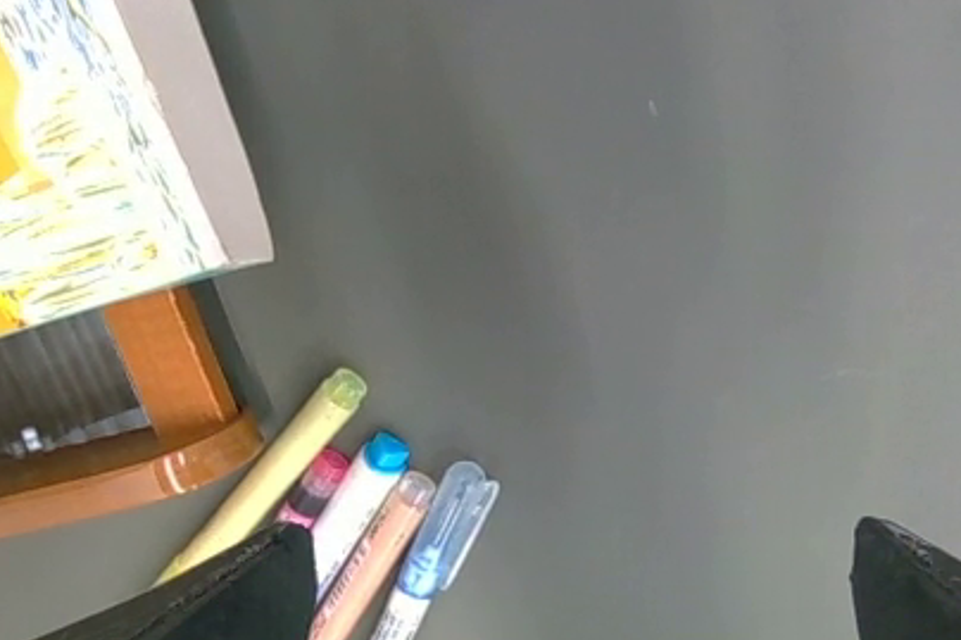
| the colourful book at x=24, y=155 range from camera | 19 cm |
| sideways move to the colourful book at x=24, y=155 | Left by 12 cm |
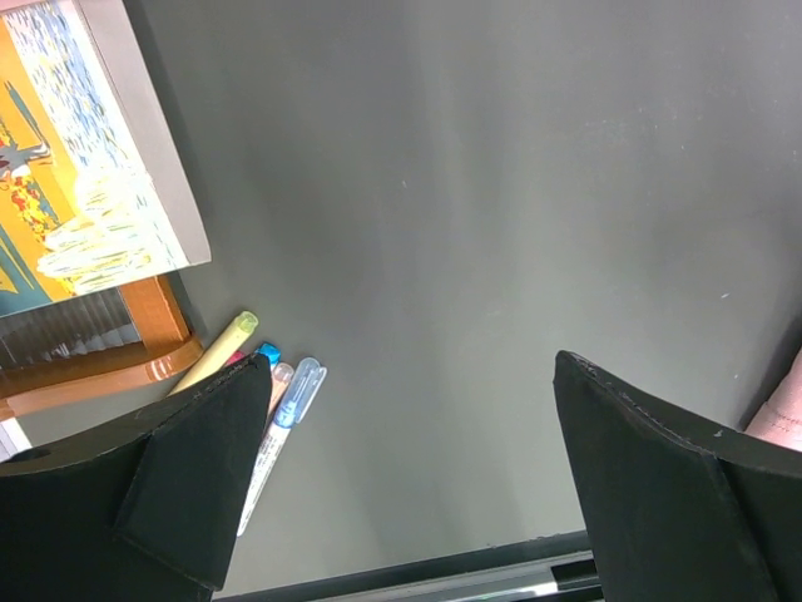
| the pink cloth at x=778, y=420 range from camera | 27 cm |
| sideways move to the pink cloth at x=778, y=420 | Right by 21 cm |
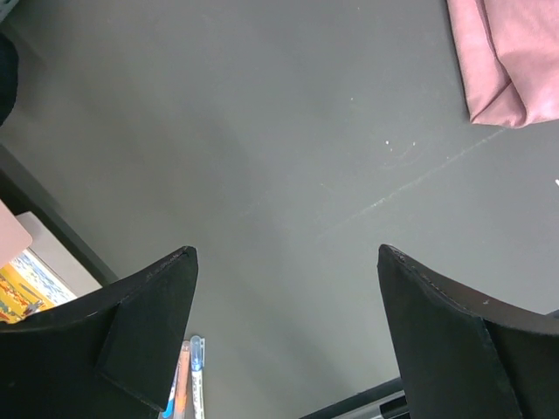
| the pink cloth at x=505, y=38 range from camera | 23 cm |
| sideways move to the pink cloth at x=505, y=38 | Right by 15 cm |
